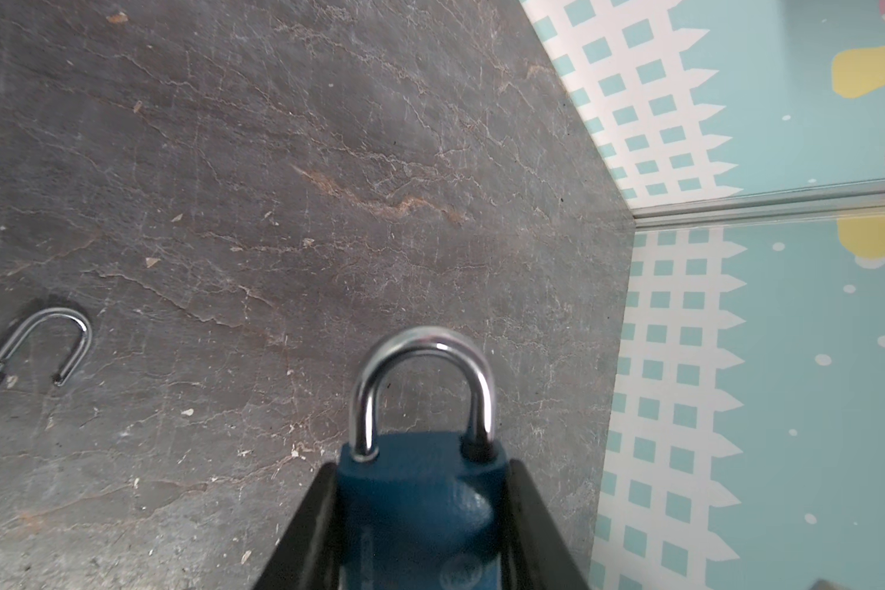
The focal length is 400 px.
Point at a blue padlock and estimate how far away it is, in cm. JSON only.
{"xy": [421, 493], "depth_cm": 7.9}
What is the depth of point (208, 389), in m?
0.22
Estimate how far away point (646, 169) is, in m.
0.68
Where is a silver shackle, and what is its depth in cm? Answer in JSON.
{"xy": [421, 340], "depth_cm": 8.3}
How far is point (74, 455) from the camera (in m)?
0.18
